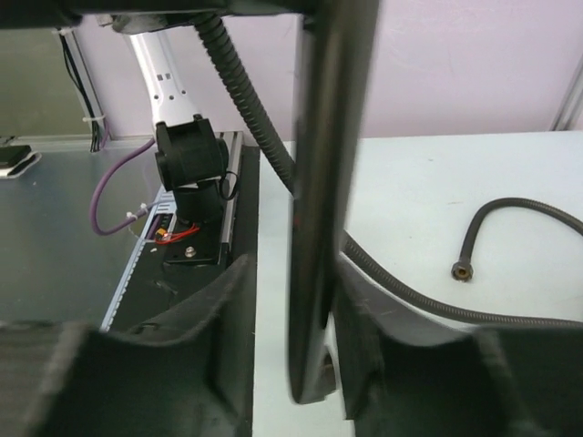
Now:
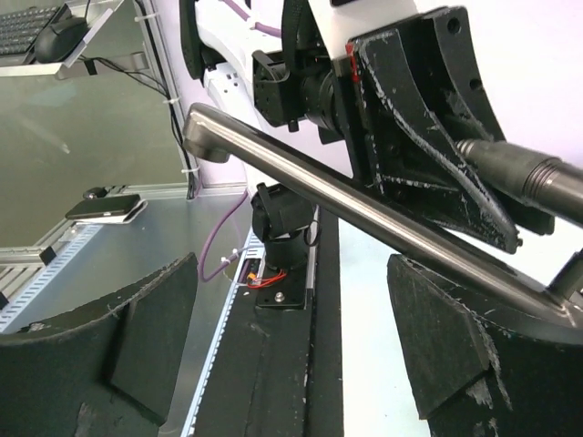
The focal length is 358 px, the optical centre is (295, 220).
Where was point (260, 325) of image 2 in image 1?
[167, 282]
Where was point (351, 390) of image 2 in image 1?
[263, 343]
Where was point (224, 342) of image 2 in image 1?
[125, 303]
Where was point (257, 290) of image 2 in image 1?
[166, 246]
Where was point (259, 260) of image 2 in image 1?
[171, 215]
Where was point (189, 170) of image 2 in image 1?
[93, 119]
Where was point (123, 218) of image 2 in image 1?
[7, 171]
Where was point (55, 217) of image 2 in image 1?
out of view
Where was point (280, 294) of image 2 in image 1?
[190, 249]
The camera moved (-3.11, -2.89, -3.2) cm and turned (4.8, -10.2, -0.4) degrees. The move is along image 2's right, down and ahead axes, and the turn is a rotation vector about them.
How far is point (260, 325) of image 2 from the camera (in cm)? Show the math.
Same point in image 1: (167, 282)
Lens distortion: small
Without the rotation = (167, 282) rotated by (-4.8, 10.2, 0.4) degrees = (233, 309)
Disparity in x = 233 − 260 = -27 px
Pixels from centre = 233 − 295 = -62 px
Depth = (focal length × move right − pixels from centre × move ahead) / disparity = (358 × (-3.11) − (-62) × (-3.2)) / (-27) = (-1113.38 − 198.4) / (-27) = -1311.78 / (-27) = 48.6 cm
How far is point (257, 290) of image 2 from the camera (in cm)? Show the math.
Same point in image 1: (166, 246)
Lens distortion: small
Without the rotation = (166, 246) rotated by (-4.8, 10.2, 0.4) degrees = (233, 274)
Disparity in x = 233 − 257 = -24 px
Pixels from centre = 233 − 295 = -62 px
Depth = (focal length × move right − pixels from centre × move ahead) / disparity = (358 × (-3.11) − (-62) × (-3.2)) / (-24) = (-1113.38 − 198.4) / (-24) = -1311.78 / (-24) = 54.7 cm
